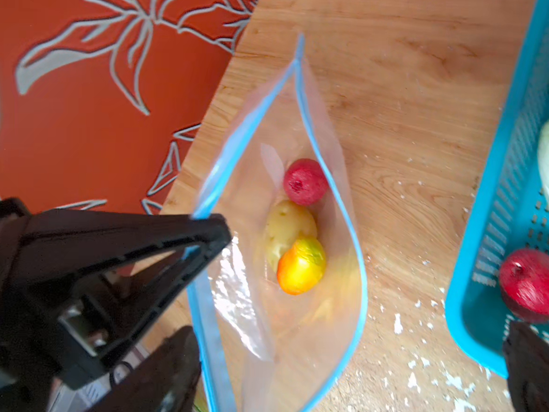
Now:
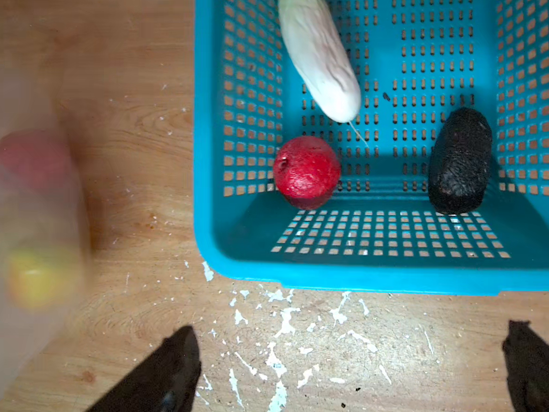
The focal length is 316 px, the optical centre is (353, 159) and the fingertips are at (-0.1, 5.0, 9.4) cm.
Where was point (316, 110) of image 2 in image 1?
[547, 229]
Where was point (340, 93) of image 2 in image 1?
out of view
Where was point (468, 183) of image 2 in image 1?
out of view
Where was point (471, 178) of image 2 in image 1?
out of view
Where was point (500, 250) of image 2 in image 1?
out of view
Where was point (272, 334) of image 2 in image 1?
out of view
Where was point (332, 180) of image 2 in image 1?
out of view
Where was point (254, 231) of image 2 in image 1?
[479, 318]
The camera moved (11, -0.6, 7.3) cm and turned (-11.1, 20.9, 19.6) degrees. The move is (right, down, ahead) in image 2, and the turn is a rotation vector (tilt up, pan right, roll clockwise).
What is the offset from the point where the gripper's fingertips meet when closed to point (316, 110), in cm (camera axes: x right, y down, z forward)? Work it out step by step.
Same point in image 1: (547, 229)
Lens distortion: small
Corrected for the turn = (547, 229) rotated by (11.1, -20.9, -19.6) degrees = (414, 121)
Disparity in x = 414 - 316 = 98 px
Pixels from centre = 414 - 353 = 61 px
Depth = (focal length * move right - pixels from centre * move ahead) / disparity = (316 * 11 - 61 * 7.3) / 98 = (3476 - 445.3) / 98 = 3030.7 / 98 = 30.9 cm
Right of the camera: about -3.6 cm
Down from the camera: about -4.5 cm
From the fingertips = (right, down, depth) - fingertips = (-3.6, -4.5, 30.9) - (-0.1, 5.0, 9.4) = (-3.5, -9.5, 21.5) cm
Would the fingertips close on that exact spot? no
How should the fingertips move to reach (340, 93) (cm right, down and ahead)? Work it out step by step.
Same point in image 1: out of view, so can't triangulate
Estimated depth: about 26.8 cm
Right of the camera: about -1.0 cm
Down from the camera: about -5.2 cm
From the fingertips = (right, down, depth) - fingertips = (-1.0, -5.2, 26.8) - (-0.1, 5.0, 9.4) = (-0.9, -10.2, 17.4) cm
Would the fingertips close on that exact spot? no
